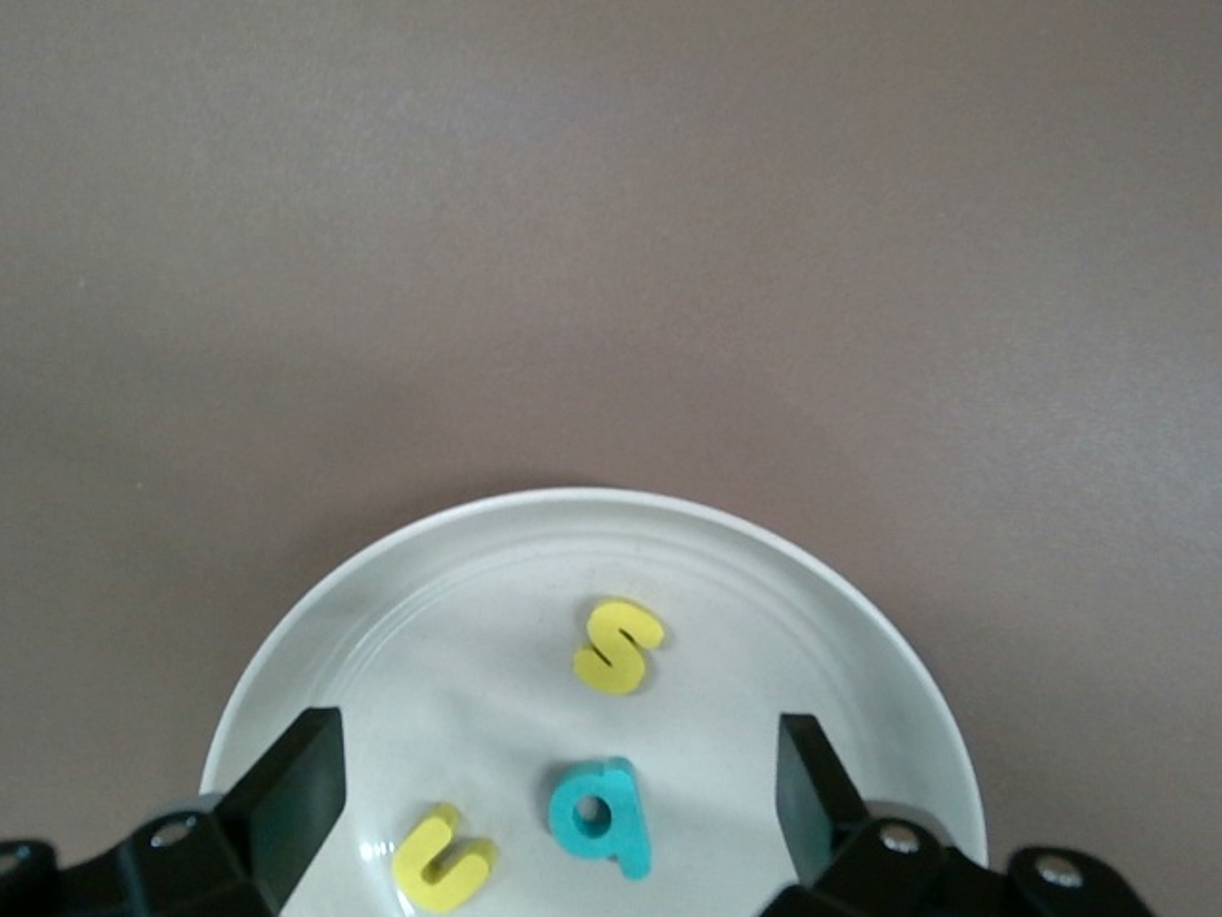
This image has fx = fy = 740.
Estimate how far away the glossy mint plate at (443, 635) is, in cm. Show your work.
Real span ~ 17.6 cm
Edges: (230, 703), (946, 703)
Span in the image = 946 - 230 = 716 px
Distance from the camera = focal length * real span / span in the image = 740 * 17.6 / 716 = 18.2 cm
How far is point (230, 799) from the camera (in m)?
0.115
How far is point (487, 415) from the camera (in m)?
0.200
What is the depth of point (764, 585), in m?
0.187
